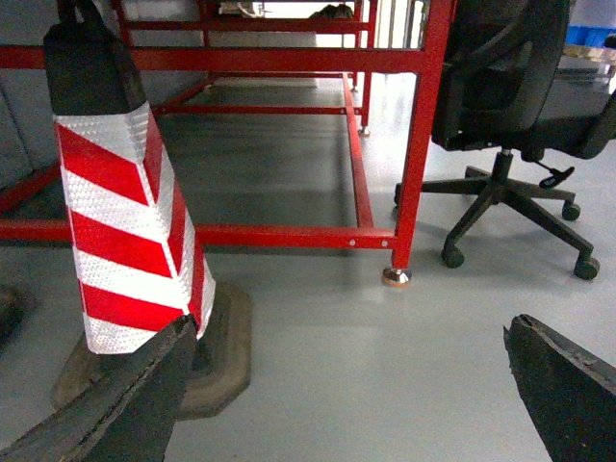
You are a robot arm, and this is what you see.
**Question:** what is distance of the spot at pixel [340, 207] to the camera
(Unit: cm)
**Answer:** 144.5

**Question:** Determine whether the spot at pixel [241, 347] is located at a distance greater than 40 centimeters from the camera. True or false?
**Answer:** true

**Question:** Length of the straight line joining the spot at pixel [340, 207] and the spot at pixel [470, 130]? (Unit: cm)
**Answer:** 55.8

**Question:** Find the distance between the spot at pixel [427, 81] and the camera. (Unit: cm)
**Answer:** 76.6

